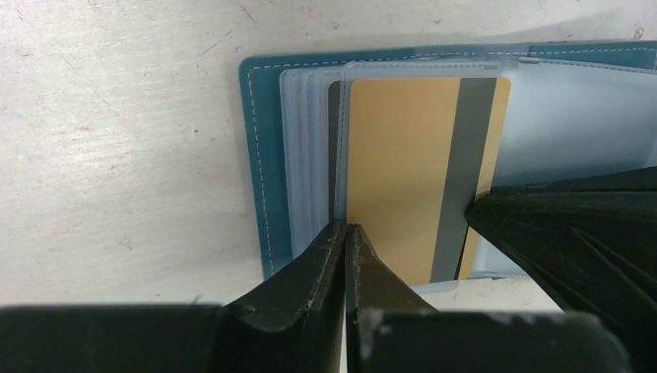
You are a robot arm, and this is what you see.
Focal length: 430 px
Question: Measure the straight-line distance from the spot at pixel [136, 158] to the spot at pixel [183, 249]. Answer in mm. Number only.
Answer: 38

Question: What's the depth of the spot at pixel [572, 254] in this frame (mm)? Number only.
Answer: 137

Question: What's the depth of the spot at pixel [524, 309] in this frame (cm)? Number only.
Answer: 21.9

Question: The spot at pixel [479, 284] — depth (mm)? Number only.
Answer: 202

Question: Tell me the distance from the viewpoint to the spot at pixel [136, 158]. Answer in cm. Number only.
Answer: 14.1

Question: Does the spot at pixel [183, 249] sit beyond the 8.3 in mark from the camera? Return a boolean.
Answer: False

